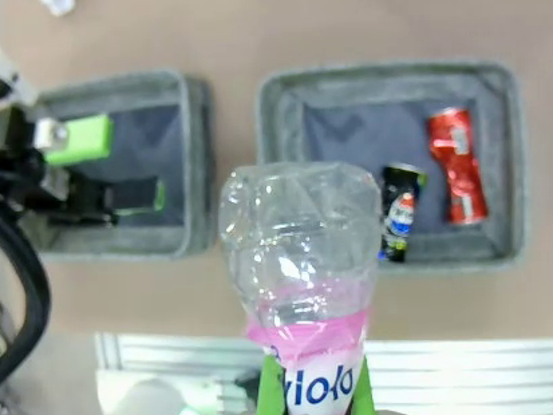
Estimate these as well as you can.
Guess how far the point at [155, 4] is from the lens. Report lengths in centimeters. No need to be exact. 63 cm
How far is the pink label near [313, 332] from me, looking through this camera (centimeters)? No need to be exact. 12 cm
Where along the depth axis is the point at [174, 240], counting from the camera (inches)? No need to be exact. 25 in
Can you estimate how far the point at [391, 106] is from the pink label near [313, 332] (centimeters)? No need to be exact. 49 cm
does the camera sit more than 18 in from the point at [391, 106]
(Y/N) Y
